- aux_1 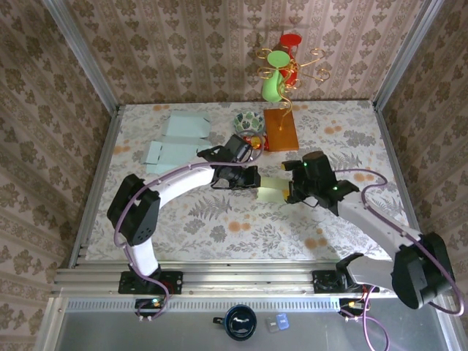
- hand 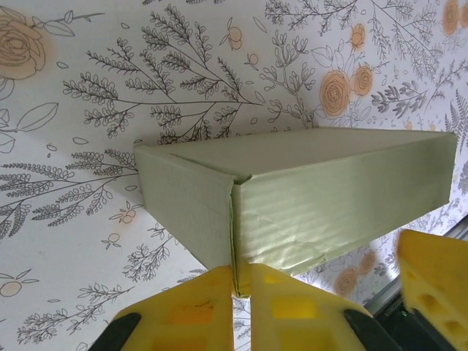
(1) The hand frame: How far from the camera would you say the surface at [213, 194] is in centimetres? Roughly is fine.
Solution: 10
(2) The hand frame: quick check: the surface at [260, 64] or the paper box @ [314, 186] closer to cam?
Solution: paper box @ [314, 186]
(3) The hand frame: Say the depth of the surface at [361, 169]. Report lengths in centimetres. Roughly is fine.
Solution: 12
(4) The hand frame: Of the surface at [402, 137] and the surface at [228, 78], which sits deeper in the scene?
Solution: surface at [228, 78]
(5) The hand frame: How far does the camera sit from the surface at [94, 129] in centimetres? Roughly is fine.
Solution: 15
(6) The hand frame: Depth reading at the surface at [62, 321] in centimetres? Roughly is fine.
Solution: 16
